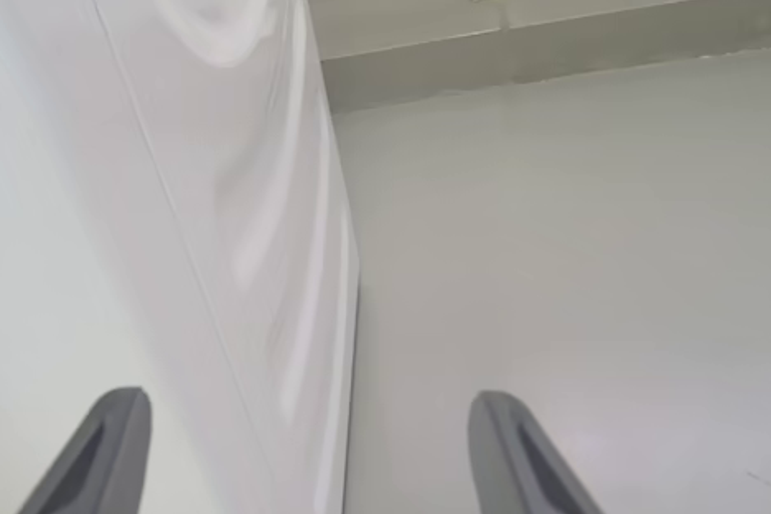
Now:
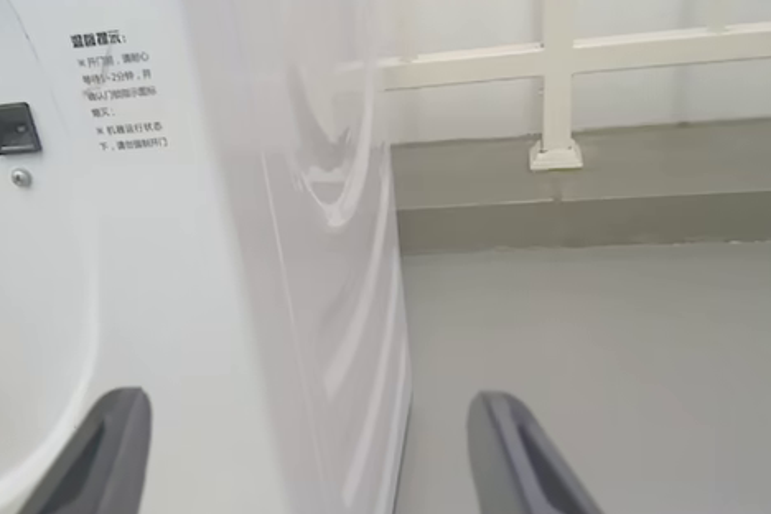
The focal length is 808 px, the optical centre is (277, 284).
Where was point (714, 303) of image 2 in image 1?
[685, 128]
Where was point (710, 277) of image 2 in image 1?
[678, 99]
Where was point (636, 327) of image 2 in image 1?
[603, 163]
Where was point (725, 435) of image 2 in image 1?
[714, 272]
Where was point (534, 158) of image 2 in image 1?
out of view
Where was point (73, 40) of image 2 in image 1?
out of view
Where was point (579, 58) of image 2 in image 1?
out of view
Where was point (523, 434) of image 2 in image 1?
on the gripper
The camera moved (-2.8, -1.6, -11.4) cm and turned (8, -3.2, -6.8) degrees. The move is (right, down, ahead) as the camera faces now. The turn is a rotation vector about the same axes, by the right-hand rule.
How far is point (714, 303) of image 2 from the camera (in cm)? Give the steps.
In image 1: (685, 128)
Lens distortion: small
Without the rotation = (685, 128) rotated by (-8, 3.2, 6.8) degrees = (747, 292)
Shift in x = 747 - 714 = 33 px
Pixels from centre = 747 - 277 = 470 px
Depth = (focal length * move right - pixels from centre * move ahead) / shift = (808 * (-2.8) - 470 * (-11.4)) / 33 = (-2262.4 - (-5358)) / 33 = 3095.6 / 33 = 93.8 cm
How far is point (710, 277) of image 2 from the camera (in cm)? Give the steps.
In image 1: (678, 99)
Lens distortion: small
Without the rotation = (678, 99) rotated by (-8, 3.2, 6.8) degrees = (741, 262)
Shift in x = 741 - 710 = 31 px
Pixels from centre = 741 - 277 = 464 px
Depth = (focal length * move right - pixels from centre * move ahead) / shift = (808 * (-2.8) - 464 * (-11.4)) / 31 = (-2262.4 - (-5289.6)) / 31 = 3027.2 / 31 = 97.7 cm
